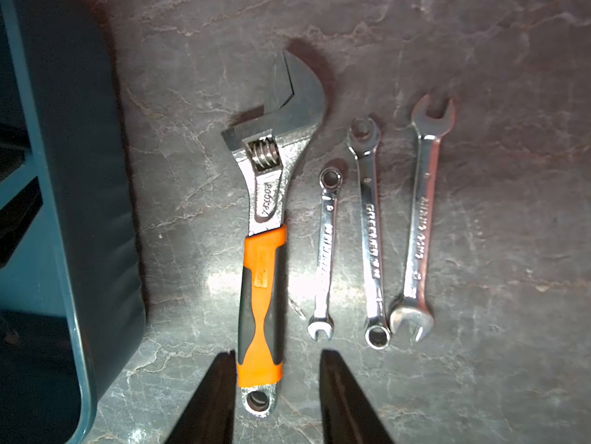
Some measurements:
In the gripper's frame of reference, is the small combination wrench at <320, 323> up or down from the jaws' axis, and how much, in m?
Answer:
down 0.052
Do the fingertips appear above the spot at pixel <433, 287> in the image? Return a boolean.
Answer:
false
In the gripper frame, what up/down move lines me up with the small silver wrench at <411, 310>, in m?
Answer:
down 0.033
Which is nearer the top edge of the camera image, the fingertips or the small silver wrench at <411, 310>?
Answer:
the small silver wrench at <411, 310>
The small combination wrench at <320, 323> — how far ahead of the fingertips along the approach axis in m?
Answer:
0.067
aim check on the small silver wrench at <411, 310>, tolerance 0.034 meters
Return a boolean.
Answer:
false
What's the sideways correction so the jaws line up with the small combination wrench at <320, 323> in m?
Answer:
right 0.027
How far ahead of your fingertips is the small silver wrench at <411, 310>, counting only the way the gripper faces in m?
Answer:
0.059
